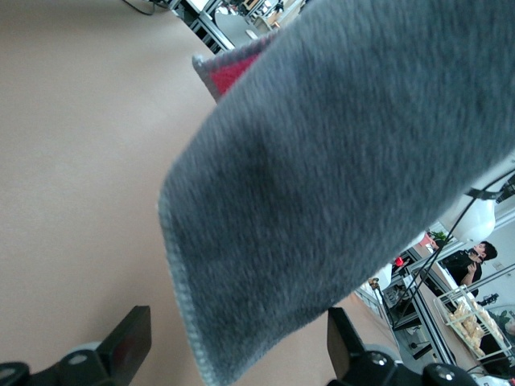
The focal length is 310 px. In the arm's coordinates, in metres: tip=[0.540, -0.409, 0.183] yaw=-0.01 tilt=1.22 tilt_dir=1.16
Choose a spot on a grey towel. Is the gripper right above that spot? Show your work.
Grey towel: pixel (338, 184)
Spot straight below the gripper: (240, 314)
Gap right in the picture: about -0.027 m, ignoring height (the point only appears right of the landing spot because of the viewpoint)
Gap up in the picture: about 0.002 m
Picture right, in the arm's axes = (cos(yaw), sin(yaw)) = (cos(-0.01), sin(-0.01)) = (1.000, -0.010)
Picture up, in the arm's axes = (-sin(yaw), cos(yaw)) = (0.010, 1.000)
Move = gap right * picture right + gap up * picture up = -0.027 * (1.000, -0.010) + 0.002 * (0.010, 1.000) = (-0.027, 0.002) m
Goal = tip + move = (0.540, -0.409) + (-0.027, 0.002) = (0.513, -0.407) m
Distance to move = sqrt((-0.027)^2 + 0.002^2) = 0.027 m
Lined up (within 0.02 m)? 0.027 >= 0.02, so no
